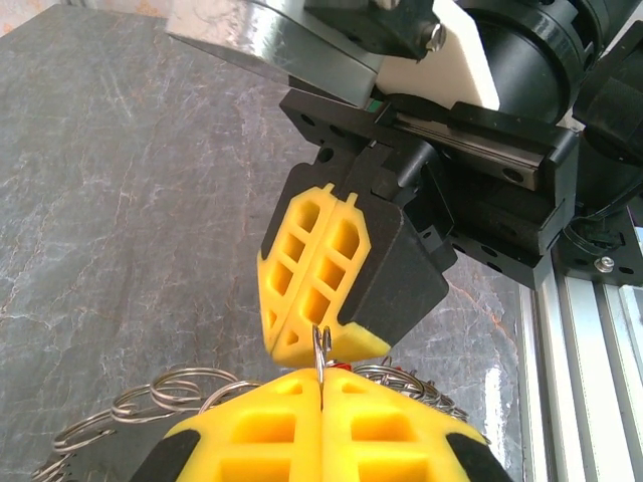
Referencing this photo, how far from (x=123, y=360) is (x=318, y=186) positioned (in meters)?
0.224

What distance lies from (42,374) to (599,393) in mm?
384

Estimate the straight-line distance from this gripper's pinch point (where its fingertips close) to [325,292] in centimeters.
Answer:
3.6

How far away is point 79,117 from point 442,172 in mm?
470

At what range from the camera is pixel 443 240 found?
141 mm

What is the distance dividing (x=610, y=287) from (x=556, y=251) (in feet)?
0.159

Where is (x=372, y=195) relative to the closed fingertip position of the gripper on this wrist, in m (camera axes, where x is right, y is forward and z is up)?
(0.015, 0.024, 0.049)

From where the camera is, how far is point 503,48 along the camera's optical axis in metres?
0.125

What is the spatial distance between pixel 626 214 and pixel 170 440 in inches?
16.76

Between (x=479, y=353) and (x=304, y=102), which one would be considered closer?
(x=304, y=102)

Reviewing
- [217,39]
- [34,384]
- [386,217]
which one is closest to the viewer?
[217,39]

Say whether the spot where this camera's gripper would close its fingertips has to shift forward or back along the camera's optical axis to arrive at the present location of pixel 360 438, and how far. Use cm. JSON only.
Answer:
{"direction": "back", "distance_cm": 2.0}

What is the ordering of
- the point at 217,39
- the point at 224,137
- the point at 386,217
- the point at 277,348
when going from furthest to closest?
1. the point at 224,137
2. the point at 277,348
3. the point at 386,217
4. the point at 217,39

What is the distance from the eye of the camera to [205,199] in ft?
1.229

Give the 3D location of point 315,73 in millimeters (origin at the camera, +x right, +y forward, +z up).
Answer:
(0, 84, 36)

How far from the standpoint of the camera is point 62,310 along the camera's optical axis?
0.986ft

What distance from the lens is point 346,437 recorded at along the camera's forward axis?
0.063 meters

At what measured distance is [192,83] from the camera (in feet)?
1.632

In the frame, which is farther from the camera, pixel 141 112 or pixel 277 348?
pixel 141 112

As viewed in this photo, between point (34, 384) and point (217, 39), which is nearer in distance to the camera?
point (217, 39)

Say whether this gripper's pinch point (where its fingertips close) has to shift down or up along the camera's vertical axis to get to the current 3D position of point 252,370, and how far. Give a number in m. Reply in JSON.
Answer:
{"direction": "down", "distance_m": 0.055}

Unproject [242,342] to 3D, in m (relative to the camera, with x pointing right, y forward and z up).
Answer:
(-0.054, 0.287, -0.073)

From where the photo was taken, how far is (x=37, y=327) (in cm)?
29.2

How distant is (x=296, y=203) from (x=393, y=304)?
0.047 m

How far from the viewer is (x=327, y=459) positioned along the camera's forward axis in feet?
0.192

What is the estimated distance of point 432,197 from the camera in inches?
4.95

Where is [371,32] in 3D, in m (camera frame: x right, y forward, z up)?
(0.011, 0.078, 0.042)
